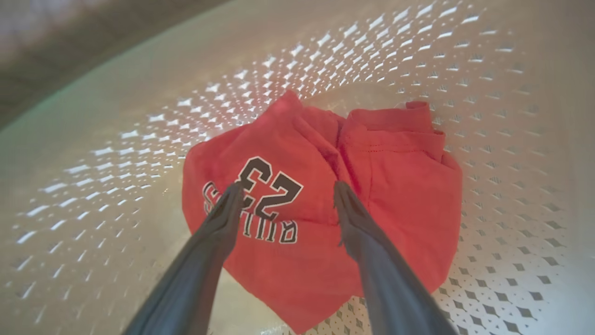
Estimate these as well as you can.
Q: Where along the depth axis is the spot at pixel (x=87, y=97), counting from the camera?
A: 0.180 meters
Q: Tell me the distance from the viewpoint to the spot at pixel (x=513, y=259).
A: 0.144 meters
Q: How far off is the spot at pixel (x=477, y=205) from whoever took this picture?
A: 0.160 meters
Q: What's the as-the-crow-flies distance from the spot at pixel (x=477, y=205) to the spot at pixel (x=540, y=265)?
A: 0.048 meters
Q: is the spot at pixel (x=223, y=23) further away than 0.3 meters from cam
A: nope
Q: How far is the spot at pixel (x=514, y=258) from me, looking through this camera?
A: 0.143 meters
